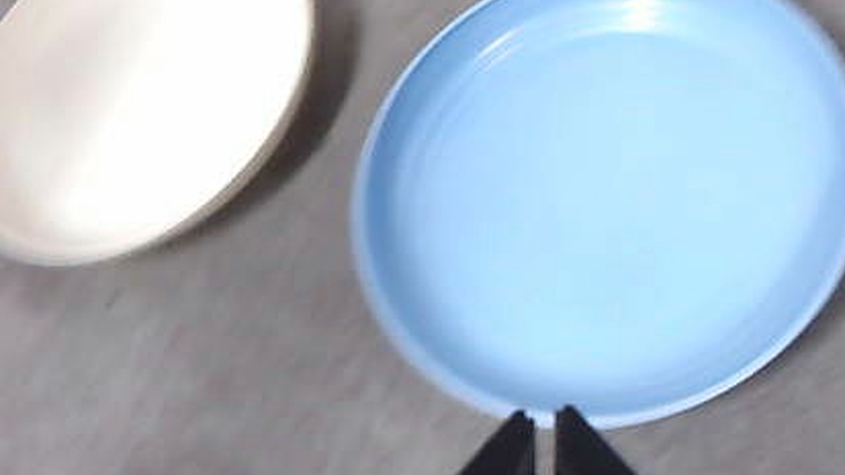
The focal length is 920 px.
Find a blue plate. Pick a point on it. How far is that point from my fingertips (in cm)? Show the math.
Where the fingertips would meet: pixel (547, 440), depth: about 12.3 cm
Blue plate: pixel (614, 181), depth: about 37.2 cm
Ahead = object depth - fingertip depth = 37.2 - 12.3 = 24.9 cm
Right of the fingertips: about 2.9 cm
Down from the fingertips: about -4.5 cm
Straight-line distance = sqrt(ahead^2 + right^2 + down^2) = sqrt(24.9^2 + 2.9^2 + (-4.5)^2) = 25.5 cm
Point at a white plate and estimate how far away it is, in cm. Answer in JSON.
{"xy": [134, 80], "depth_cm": 47.7}
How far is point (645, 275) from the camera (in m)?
0.353
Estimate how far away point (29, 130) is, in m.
0.479
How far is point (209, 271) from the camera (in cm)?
42.2
